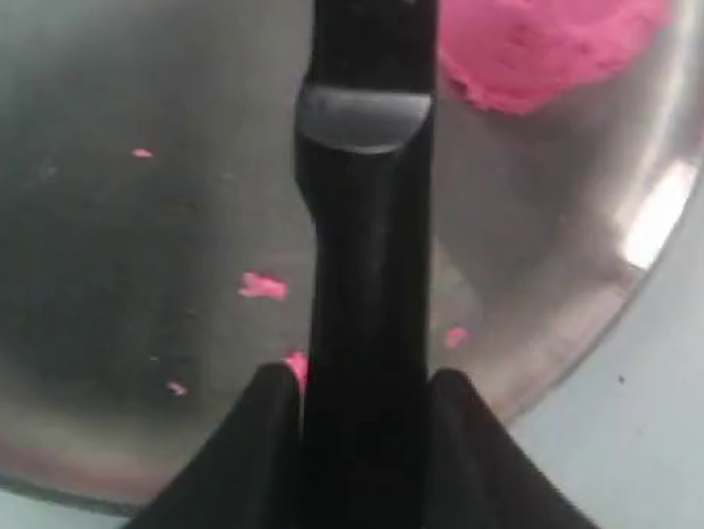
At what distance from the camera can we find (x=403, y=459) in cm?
11.1

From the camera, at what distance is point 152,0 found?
18.4 cm

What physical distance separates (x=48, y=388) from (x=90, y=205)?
0.145 ft

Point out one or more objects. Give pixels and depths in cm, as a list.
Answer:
- knife [366,222]: 10.8 cm
- dough [551,5]: 18.0 cm

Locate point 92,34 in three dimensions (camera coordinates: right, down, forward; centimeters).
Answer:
(-6.0, -5.3, 18.1)

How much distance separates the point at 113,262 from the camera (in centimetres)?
18.7

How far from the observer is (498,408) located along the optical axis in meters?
0.231

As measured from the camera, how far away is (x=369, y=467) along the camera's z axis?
10.9 cm

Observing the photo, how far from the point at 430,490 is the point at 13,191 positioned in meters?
0.121

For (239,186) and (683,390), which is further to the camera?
(683,390)

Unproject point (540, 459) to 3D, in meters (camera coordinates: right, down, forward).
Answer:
(0.060, 0.062, 0.243)

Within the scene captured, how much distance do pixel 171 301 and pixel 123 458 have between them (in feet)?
0.131

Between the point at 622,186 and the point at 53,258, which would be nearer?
the point at 53,258

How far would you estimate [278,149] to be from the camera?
7.79 inches

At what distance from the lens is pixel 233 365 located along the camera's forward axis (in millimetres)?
198

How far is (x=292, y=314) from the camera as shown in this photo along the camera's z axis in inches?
7.95

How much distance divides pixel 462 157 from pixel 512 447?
0.436 ft
